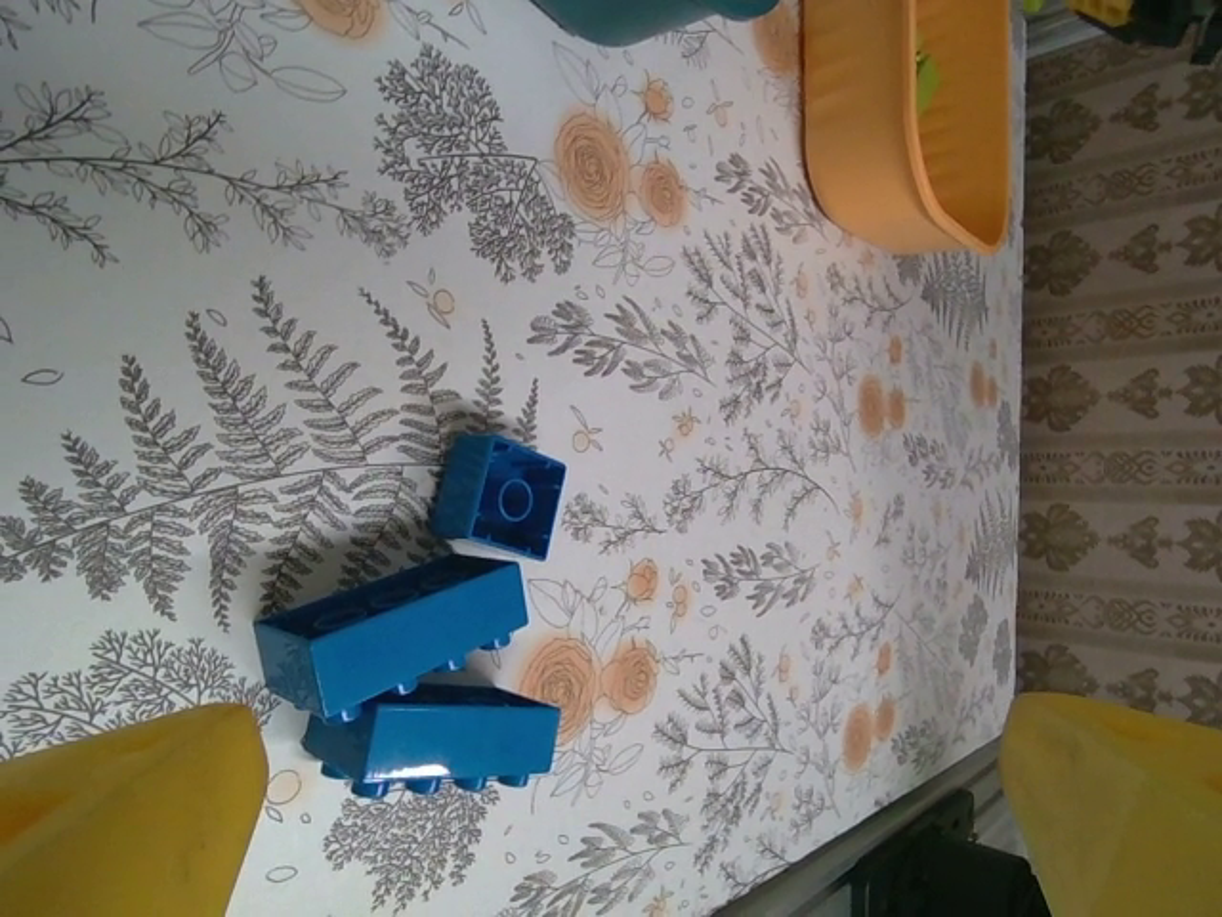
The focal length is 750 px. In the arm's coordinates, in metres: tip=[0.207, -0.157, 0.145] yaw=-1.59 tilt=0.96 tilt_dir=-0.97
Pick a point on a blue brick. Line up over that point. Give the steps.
Blue brick: at (350, 648)
Where the gripper would land: (220, 620)
Error right in the picture ≈ 0.017 m
Error up in the picture ≈ -0.006 m
Picture right, in the arm's axes = (cos(yaw), sin(yaw)) = (cos(-1.59), sin(-1.59)) = (-0.019, -1.000)
Picture up, in the arm's axes = (-sin(yaw), cos(yaw)) = (1.000, -0.019)
Move = error right × picture right + error up × picture up = 0.017 × (-0.019, -1.000) + (-0.006) × (1.000, -0.019) = (-0.006, -0.017) m
New position = tip + move = (0.207, -0.157) + (-0.006, -0.017) = (0.201, -0.174) m
Distance to move = √((-0.006)² + (-0.017)²) = 0.018 m
Lined up to begin with (within 0.02 m)? 0.018 < 0.02, so yes
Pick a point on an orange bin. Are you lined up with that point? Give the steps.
Orange bin: at (909, 180)
Where the gripper would land: (220, 620)
Error right in the picture ≈ 0.289 m
Error up in the picture ≈ 0.178 m
Picture right, in the arm's axes = (cos(yaw), sin(yaw)) = (cos(-1.59), sin(-1.59)) = (-0.019, -1.000)
Picture up, in the arm's axes = (-sin(yaw), cos(yaw)) = (1.000, -0.019)
Move = error right × picture right + error up × picture up = 0.289 × (-0.019, -1.000) + 0.178 × (1.000, -0.019) = (0.173, -0.292) m
New position = tip + move = (0.207, -0.157) + (0.173, -0.292) = (0.380, -0.449) m
Distance to move = √(0.173² + (-0.292)²) = 0.339 m
Lined up (within 0.02 m)? 0.339 ≥ 0.02, so no
